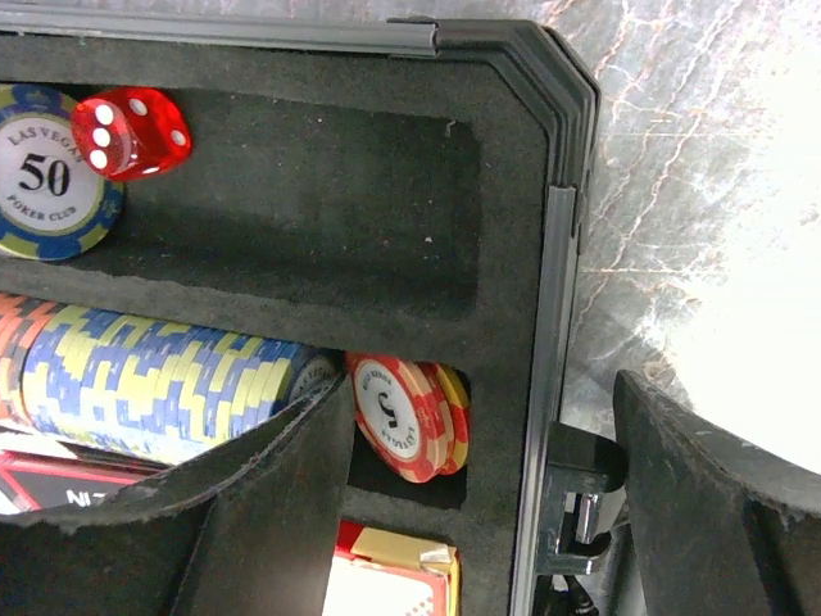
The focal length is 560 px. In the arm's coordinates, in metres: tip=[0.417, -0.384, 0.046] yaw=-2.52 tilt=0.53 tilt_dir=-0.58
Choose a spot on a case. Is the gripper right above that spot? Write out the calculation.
Case: at (363, 223)
Going straight down, the gripper lands at: (487, 379)
Gap right in the picture: about -0.031 m
Gap up in the picture: about 0.042 m
Picture right, in the arm's axes = (cos(yaw), sin(yaw)) = (cos(-2.52), sin(-2.52)) = (-0.813, -0.582)
Picture up, in the arm's axes = (-sin(yaw), cos(yaw)) = (0.582, -0.813)
Move = gap right * picture right + gap up * picture up = -0.031 * (-0.813, -0.582) + 0.042 * (0.582, -0.813) = (0.050, -0.016) m
New position = tip + move = (0.417, -0.384) + (0.050, -0.016) = (0.467, -0.400) m
Length of the move = sqrt(0.050^2 + (-0.016)^2) = 0.052 m
Lined up (within 0.02 m)? 0.052 >= 0.02, so no
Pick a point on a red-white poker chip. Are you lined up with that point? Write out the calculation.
Red-white poker chip: at (400, 422)
Going straight down, the gripper lands at: (487, 379)
Gap right in the picture: about -0.016 m
Gap up in the picture: about -0.002 m
Picture right, in the arm's axes = (cos(yaw), sin(yaw)) = (cos(-2.52), sin(-2.52)) = (-0.813, -0.582)
Picture up, in the arm's axes = (-sin(yaw), cos(yaw)) = (0.582, -0.813)
Move = gap right * picture right + gap up * picture up = -0.016 * (-0.813, -0.582) + (-0.002) * (0.582, -0.813) = (0.012, 0.011) m
New position = tip + move = (0.417, -0.384) + (0.012, 0.011) = (0.429, -0.373) m
Length of the move = sqrt(0.012^2 + 0.011^2) = 0.016 m
Lined up (within 0.02 m)? 0.016 < 0.02, so yes
